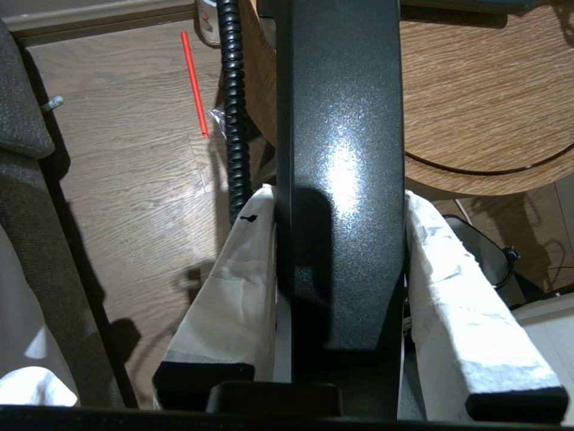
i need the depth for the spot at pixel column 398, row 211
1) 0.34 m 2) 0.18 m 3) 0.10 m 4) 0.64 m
3)
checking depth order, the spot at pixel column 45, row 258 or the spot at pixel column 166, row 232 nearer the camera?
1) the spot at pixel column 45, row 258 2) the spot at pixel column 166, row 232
1)
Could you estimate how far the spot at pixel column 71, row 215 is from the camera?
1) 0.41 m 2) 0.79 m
2)
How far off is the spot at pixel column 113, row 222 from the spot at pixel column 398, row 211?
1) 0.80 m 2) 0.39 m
1)
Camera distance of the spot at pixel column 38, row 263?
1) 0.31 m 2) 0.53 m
2)
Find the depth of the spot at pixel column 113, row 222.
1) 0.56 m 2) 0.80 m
2)
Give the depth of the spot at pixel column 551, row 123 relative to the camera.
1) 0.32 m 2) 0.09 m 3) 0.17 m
1)
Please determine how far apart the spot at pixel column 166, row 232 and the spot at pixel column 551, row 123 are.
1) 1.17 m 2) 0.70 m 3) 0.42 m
2)
